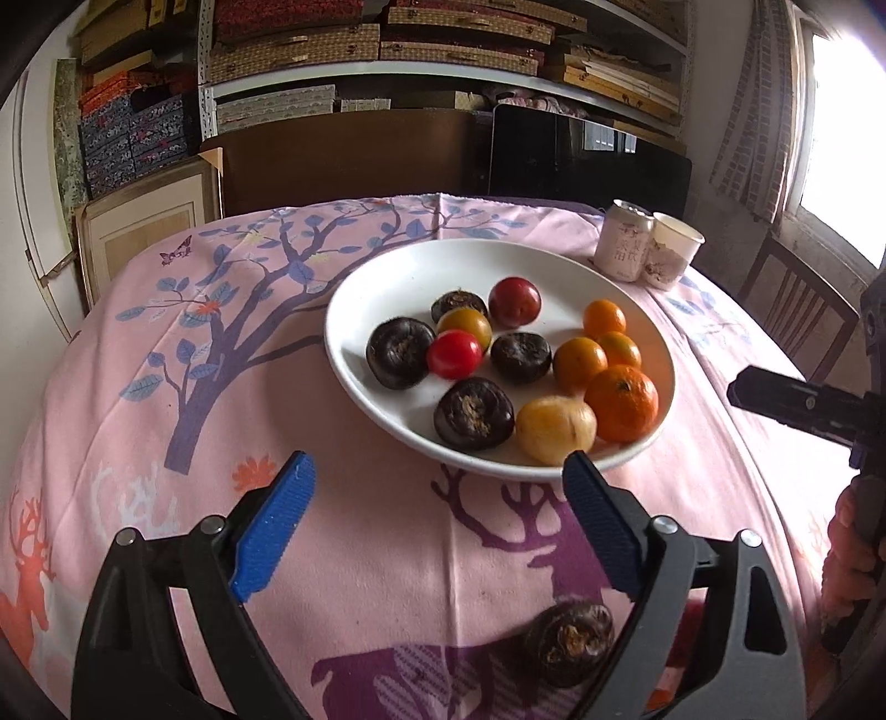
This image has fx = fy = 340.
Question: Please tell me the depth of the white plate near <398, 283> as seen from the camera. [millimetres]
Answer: 284 mm

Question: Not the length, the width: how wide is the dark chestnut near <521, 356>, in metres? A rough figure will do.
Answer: 0.04 m

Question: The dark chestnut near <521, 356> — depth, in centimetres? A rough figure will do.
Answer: 21 cm

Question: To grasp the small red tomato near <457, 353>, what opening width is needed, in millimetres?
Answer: 28 mm

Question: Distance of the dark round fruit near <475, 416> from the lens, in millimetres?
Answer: 173 mm

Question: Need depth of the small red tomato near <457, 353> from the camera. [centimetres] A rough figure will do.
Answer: 18 cm

